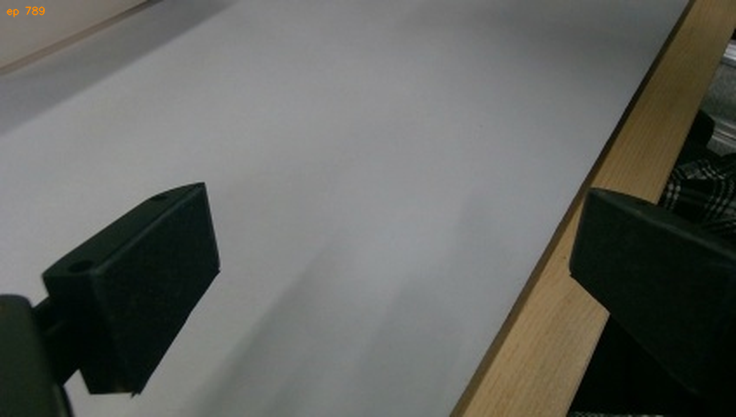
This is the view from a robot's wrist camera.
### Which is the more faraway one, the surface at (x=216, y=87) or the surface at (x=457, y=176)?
the surface at (x=216, y=87)

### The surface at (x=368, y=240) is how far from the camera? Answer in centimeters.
14.0 cm

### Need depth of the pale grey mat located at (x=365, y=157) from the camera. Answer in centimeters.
16.0 cm

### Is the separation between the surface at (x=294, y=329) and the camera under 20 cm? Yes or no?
yes

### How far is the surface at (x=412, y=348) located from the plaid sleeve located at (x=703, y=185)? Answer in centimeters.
15.2 cm

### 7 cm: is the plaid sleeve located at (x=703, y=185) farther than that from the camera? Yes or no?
yes

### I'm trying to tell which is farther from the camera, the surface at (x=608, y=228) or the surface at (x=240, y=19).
the surface at (x=240, y=19)

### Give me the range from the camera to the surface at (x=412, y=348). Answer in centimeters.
11.9 cm

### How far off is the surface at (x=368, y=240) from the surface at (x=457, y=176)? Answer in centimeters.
4.8 cm

